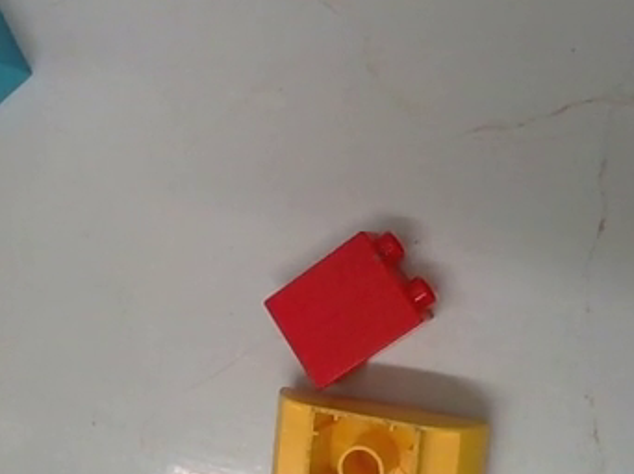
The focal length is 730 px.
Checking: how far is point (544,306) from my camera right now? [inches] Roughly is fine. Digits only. 8
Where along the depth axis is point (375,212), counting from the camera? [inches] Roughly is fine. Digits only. 9
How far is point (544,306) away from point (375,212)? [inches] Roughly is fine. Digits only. 2
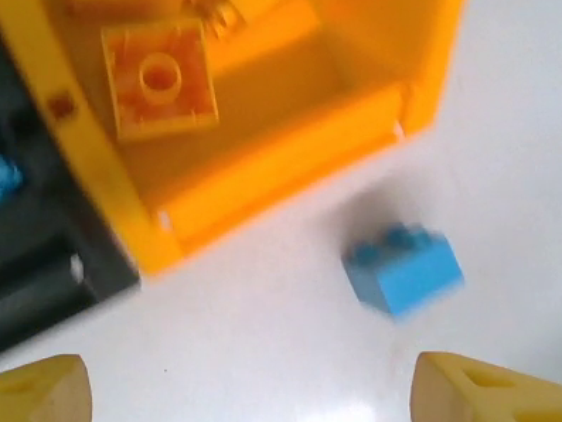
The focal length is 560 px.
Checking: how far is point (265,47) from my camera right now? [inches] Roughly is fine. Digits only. 9
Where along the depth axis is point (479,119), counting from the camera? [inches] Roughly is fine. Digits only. 10
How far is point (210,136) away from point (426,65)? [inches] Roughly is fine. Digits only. 3
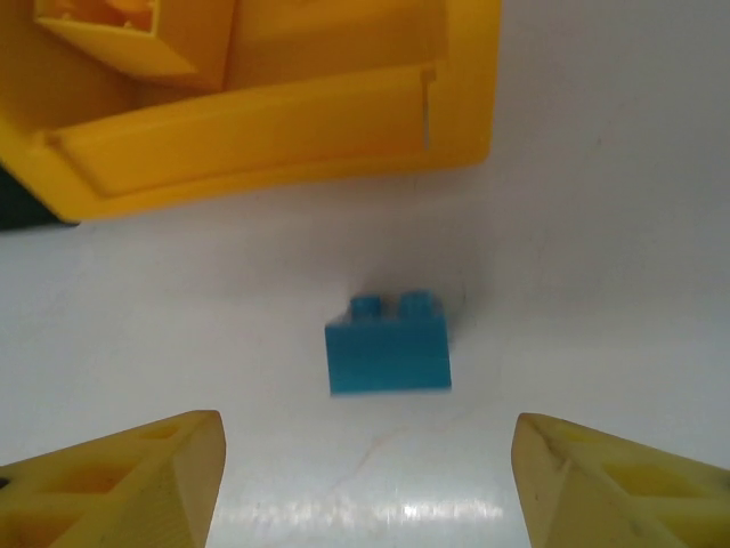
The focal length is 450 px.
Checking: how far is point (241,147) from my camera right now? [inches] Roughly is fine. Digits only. 4
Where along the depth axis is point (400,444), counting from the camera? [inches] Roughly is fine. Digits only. 6
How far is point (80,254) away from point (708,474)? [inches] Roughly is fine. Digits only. 7
